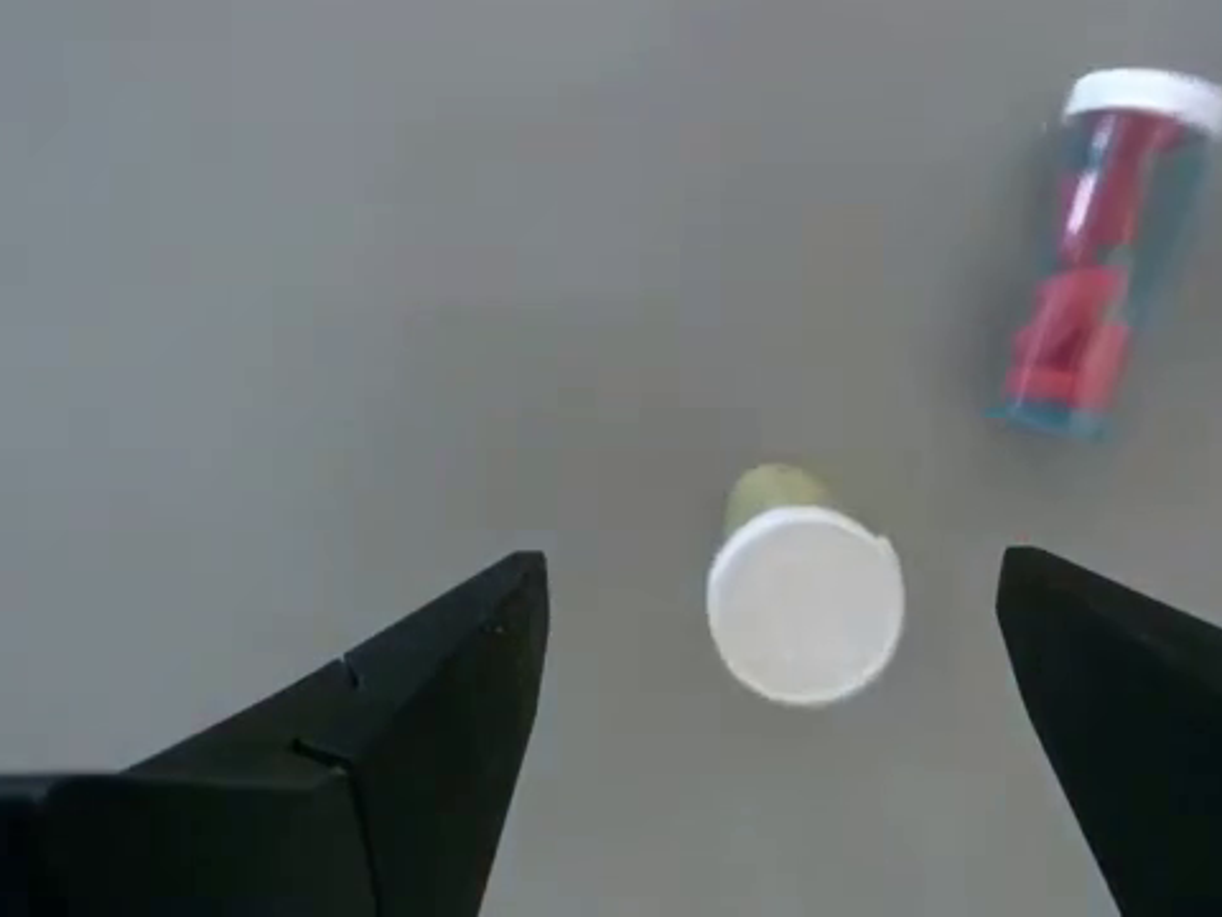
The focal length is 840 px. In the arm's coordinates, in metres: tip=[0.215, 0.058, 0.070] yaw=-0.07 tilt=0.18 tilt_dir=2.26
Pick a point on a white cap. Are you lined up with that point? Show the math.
White cap: at (803, 604)
Spot straight below the gripper: (795, 596)
Gap right in the picture ≈ 0.001 m
Gap up in the picture ≈ 0.002 m
Picture right, in the arm's axes = (cos(yaw), sin(yaw)) = (cos(-0.07), sin(-0.07)) = (0.998, -0.070)
Picture up, in the arm's axes = (-sin(yaw), cos(yaw)) = (0.070, 0.998)
Move = gap right × picture right + gap up × picture up = 0.001 × (0.998, -0.070) + 0.002 × (0.070, 0.998) = (0.001, 0.002) m
Goal = tip + move = (0.215, 0.058) + (0.001, 0.002) = (0.216, 0.060) m
Distance to move = √(0.001² + 0.002²) = 0.002 m
Lined up (within 0.02 m)? 0.002 < 0.02, so yes
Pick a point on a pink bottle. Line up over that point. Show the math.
Pink bottle: at (1106, 250)
Spot straight below the gripper: (795, 596)
Gap right in the picture ≈ 0.050 m
Gap up in the picture ≈ 0.046 m
Picture right, in the arm's axes = (cos(yaw), sin(yaw)) = (cos(-0.07), sin(-0.07)) = (0.998, -0.070)
Picture up, in the arm's axes = (-sin(yaw), cos(yaw)) = (0.070, 0.998)
Move = gap right × picture right + gap up × picture up = 0.050 × (0.998, -0.070) + 0.046 × (0.070, 0.998) = (0.053, 0.042) m
Goal = tip + move = (0.215, 0.058) + (0.053, 0.042) = (0.268, 0.100) m
Distance to move = √(0.053² + 0.042²) = 0.068 m
Lined up before the move (within 0.02 m)? 0.068 ≥ 0.02, so no
